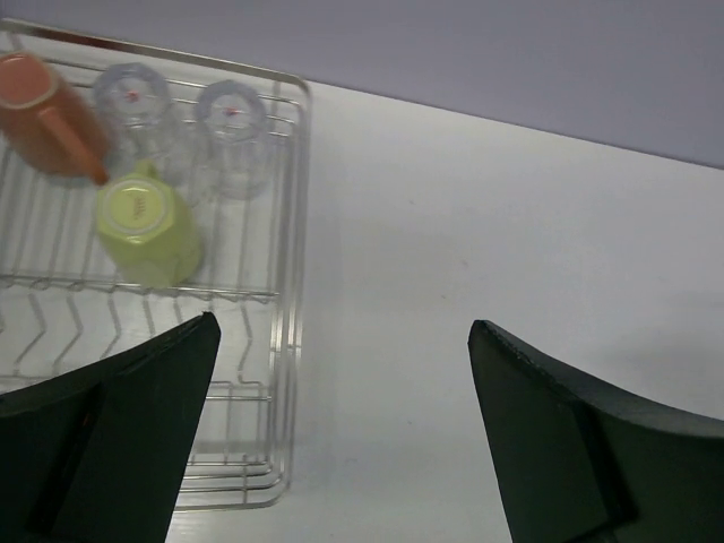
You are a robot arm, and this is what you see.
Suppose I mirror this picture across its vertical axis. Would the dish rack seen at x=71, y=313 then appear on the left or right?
Right
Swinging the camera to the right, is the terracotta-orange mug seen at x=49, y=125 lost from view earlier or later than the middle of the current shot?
Earlier
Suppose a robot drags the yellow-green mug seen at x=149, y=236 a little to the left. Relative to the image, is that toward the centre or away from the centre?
Away from the centre
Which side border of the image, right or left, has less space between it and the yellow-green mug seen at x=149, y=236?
Left
